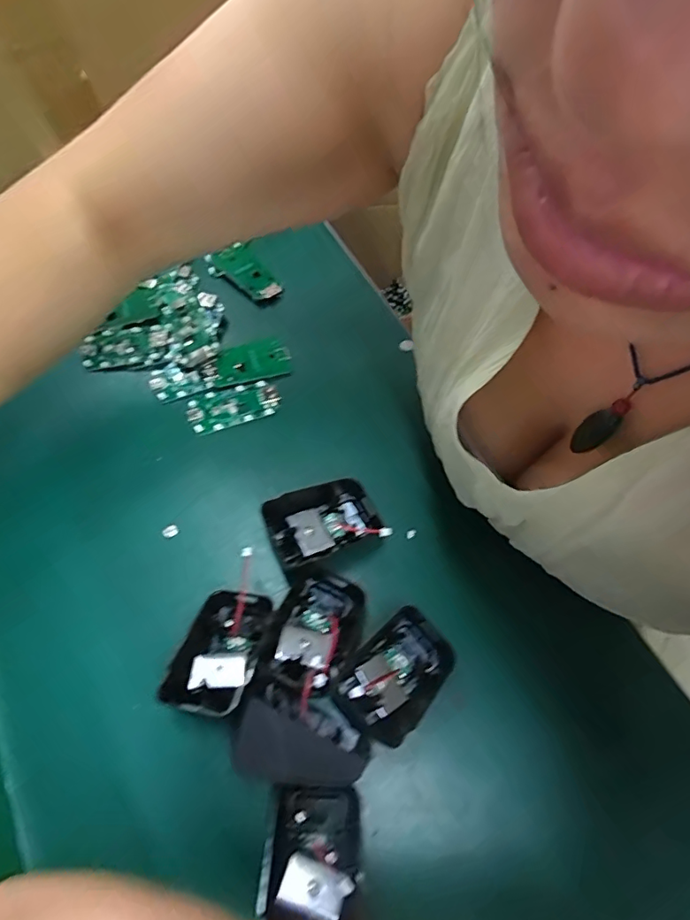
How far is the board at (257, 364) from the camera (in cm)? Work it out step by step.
Edges: (214, 369), (291, 357)
Actual size ≈ 5.8 cm
Size in the image = √((291 − 214)² + (369 − 357)²) = 78 px
Focal length ≈ 520 px
Distance = focal length × actual size / size in the image = 520 × 5.8 / 78 = 38.7 cm
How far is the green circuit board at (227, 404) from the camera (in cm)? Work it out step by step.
Edges: (186, 419), (279, 393)
Actual size ≈ 6.9 cm
Size in the image = √((279 − 186)² + (419 − 393)²) = 97 px
Distance = focal length × actual size / size in the image = 520 × 6.9 / 97 = 37.0 cm
